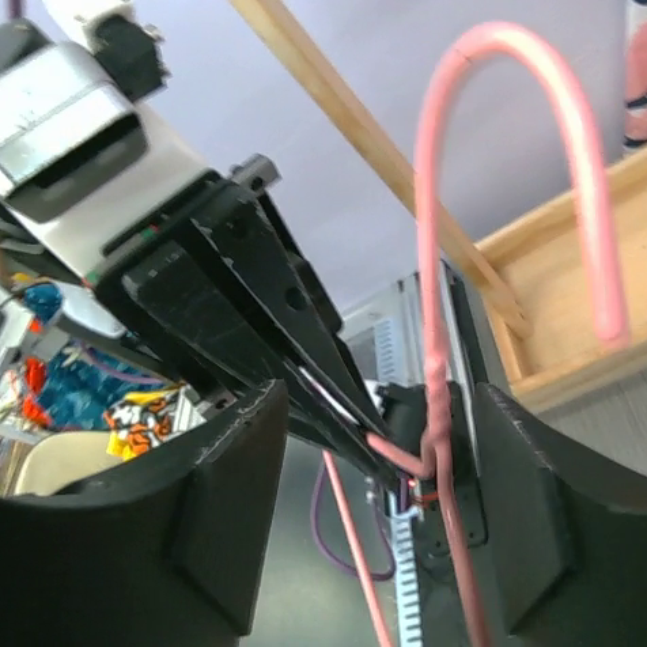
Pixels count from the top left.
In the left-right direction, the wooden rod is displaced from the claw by 2.3 cm to the left.
